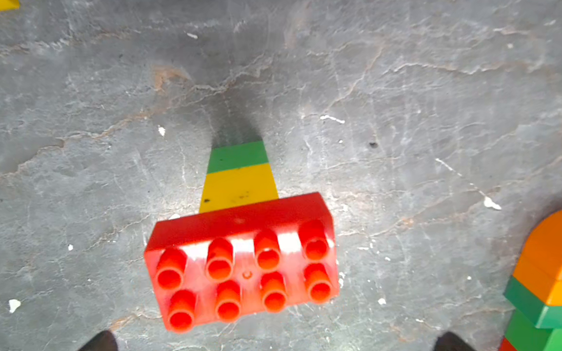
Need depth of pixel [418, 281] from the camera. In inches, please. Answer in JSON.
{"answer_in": 10.0}
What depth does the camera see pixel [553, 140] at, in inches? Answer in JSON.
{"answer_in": 8.9}
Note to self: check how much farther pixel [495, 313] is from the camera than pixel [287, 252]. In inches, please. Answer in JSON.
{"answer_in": 6.4}
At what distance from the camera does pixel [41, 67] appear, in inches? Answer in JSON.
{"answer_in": 6.5}
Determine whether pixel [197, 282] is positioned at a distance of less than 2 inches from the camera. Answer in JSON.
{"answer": false}
